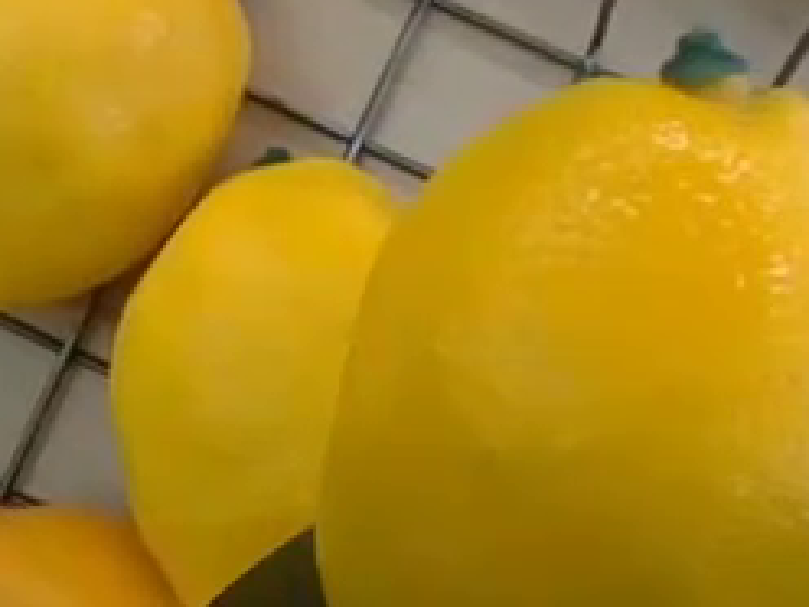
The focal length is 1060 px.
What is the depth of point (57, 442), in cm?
17.7
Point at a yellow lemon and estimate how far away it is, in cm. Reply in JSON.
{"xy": [229, 341], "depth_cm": 13.0}
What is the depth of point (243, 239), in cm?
13.4
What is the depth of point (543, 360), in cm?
7.2
